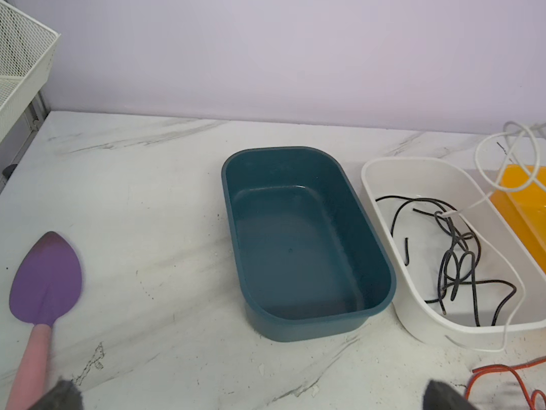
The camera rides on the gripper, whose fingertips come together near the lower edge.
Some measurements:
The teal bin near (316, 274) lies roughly 33.4 cm from the fingertips.
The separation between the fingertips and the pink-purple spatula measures 36.2 cm.
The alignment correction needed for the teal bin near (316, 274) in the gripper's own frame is 7.9 cm to the right and 16.8 cm down.
